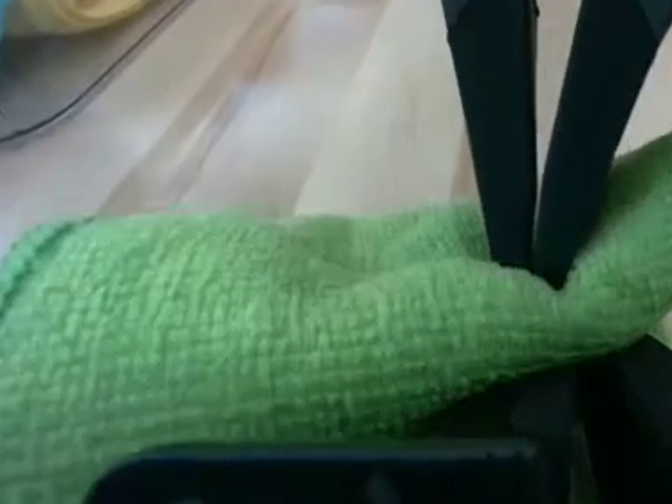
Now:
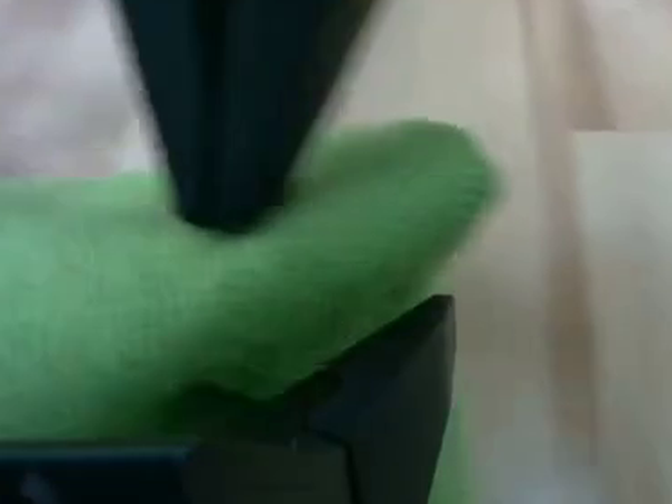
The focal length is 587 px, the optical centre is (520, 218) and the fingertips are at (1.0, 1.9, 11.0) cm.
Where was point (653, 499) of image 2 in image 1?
out of view
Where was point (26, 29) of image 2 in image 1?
[204, 118]
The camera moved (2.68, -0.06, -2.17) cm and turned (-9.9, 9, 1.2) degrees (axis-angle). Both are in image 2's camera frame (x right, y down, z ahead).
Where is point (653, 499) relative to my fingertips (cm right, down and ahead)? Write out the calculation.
Same point in image 1: out of view, so can't triangulate
Estimated depth ≈ 12.7 cm
Right of the camera = (x - centre x) · depth / focal length = (653 - 520) · 12.7 / 587 = 2.9 cm
Down from the camera = (y - centre y) · depth / focal length = (499 - 218) · 12.7 / 587 = 6.1 cm
Offset = (right, down, depth) - fingertips = (2.9, 6.1, 12.7) - (1.0, 1.9, 11.0) = (1.9, 4.2, 1.7) cm
Between the fingers? no
